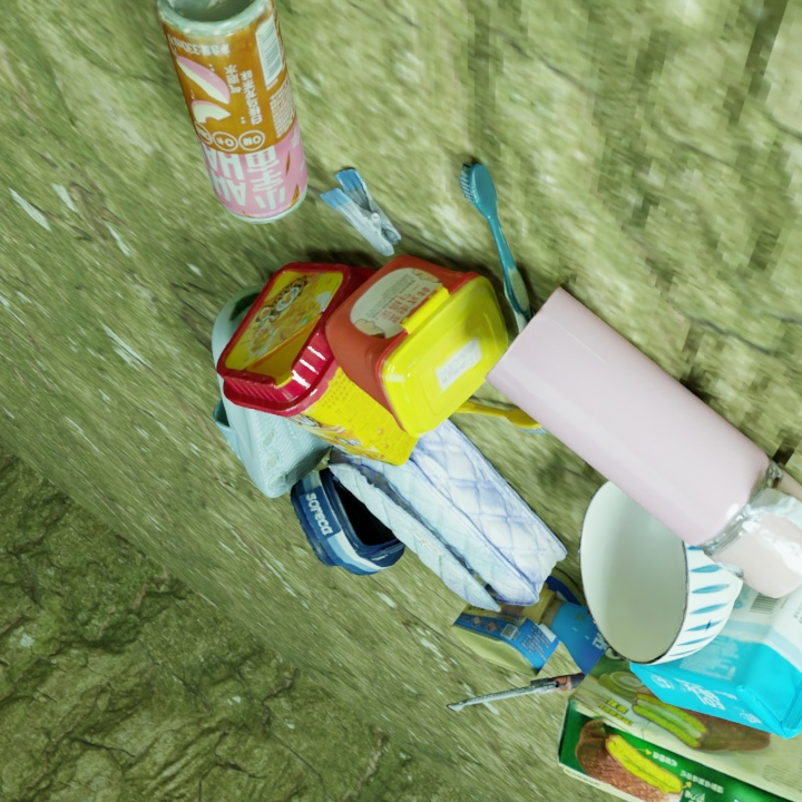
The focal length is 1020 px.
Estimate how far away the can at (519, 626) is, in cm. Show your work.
Edges: (452, 629), (597, 630)
True size ≈ 13.0 cm
Apparent size = √((597 - 452)² + (630 - 629)²) = 145 px
Distance = focal length · true size / apparent size = 1020 · 13.0 / 145 = 91.4 cm
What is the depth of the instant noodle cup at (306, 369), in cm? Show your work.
Edges: (344, 264), (344, 451)
True size ≈ 13.1 cm
Apparent size = 451 - 264 = 187 px
Distance = focal length · true size / apparent size = 1020 · 13.1 / 187 = 71.5 cm
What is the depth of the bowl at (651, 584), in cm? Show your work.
Edges: (583, 519), (725, 625)
True size ≈ 10.9 cm
Apparent size = √((725 - 583)² + (625 - 519)²) = 177 px
Distance = focal length · true size / apparent size = 1020 · 10.9 / 177 = 62.8 cm
